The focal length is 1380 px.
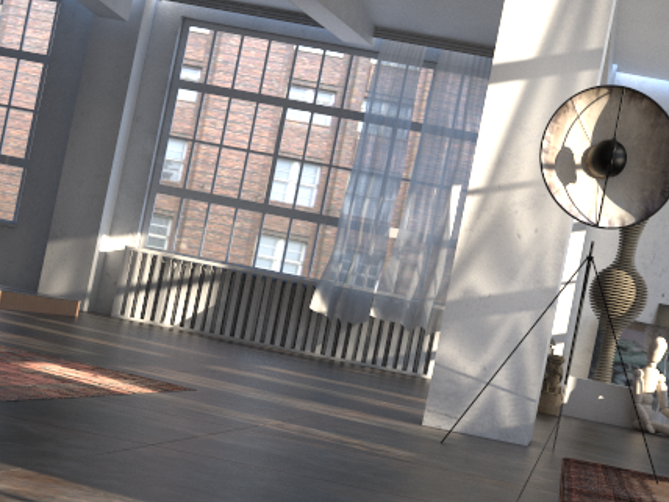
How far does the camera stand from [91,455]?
148 inches

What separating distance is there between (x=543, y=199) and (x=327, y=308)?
336 inches

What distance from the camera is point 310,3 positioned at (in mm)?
13958

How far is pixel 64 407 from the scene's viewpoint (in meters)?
4.91

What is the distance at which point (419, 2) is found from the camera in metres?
14.9

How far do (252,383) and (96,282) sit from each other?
29.8 feet

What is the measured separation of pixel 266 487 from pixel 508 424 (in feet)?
12.7

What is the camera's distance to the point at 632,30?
14112mm

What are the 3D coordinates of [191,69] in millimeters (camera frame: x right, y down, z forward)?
(-1721, -2199, 17260)

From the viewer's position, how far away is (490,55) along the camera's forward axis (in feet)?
53.6

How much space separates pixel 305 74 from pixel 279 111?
56cm

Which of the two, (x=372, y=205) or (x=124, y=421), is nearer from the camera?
(x=124, y=421)

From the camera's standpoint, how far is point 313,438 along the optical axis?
547cm

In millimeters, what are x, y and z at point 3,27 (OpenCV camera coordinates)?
(-4035, -2736, 17716)

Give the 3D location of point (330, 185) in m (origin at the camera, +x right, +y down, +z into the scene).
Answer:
(-0.04, -0.79, 16.83)

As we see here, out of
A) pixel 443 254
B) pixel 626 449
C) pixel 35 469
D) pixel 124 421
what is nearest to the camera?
pixel 35 469

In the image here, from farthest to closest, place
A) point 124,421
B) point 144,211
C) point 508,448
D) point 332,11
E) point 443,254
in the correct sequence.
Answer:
point 144,211
point 443,254
point 332,11
point 508,448
point 124,421

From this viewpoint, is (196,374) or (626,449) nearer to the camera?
(196,374)

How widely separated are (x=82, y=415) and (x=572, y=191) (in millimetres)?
3185

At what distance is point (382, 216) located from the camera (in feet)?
53.9

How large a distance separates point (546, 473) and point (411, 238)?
409 inches

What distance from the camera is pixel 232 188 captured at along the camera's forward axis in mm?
17034

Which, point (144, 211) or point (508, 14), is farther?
point (144, 211)
